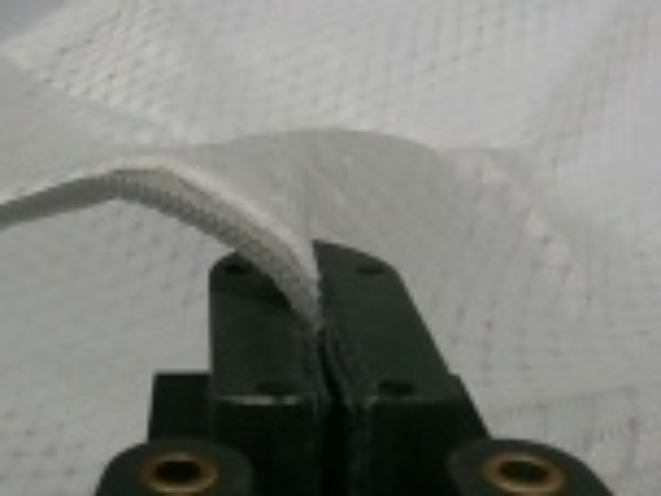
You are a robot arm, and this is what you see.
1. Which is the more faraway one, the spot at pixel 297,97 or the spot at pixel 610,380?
spot at pixel 297,97
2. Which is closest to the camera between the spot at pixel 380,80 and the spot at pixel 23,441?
spot at pixel 23,441
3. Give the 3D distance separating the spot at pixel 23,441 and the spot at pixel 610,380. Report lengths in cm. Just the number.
12.0
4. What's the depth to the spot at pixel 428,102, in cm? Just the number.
25.3
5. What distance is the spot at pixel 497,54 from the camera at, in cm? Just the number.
26.7
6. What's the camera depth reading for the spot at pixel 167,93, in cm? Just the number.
25.0
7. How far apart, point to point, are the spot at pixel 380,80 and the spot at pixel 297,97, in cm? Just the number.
2.3
